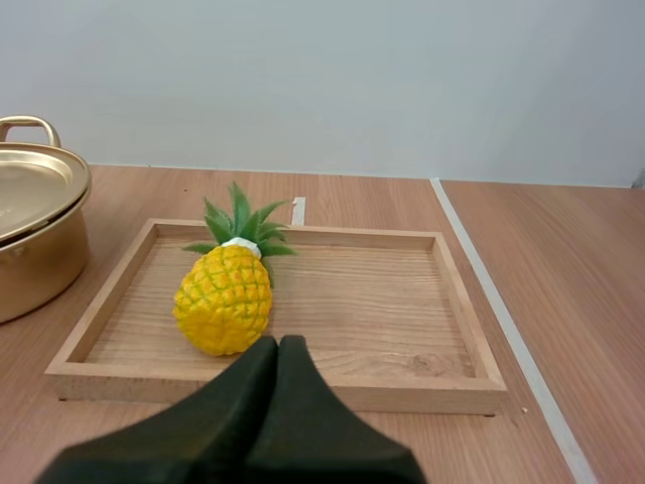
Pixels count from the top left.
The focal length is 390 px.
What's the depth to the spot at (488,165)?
47.6 cm
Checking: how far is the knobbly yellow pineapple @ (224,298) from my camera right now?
21.6 cm
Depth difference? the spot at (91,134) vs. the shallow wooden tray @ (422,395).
22.5 cm
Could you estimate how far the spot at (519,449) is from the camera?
21.8 cm
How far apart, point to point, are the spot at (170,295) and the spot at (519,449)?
24.8 cm
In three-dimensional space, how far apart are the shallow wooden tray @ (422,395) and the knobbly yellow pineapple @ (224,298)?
12.6 cm
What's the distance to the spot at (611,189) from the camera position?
49.1 cm
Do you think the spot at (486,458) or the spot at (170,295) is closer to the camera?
The spot at (486,458)
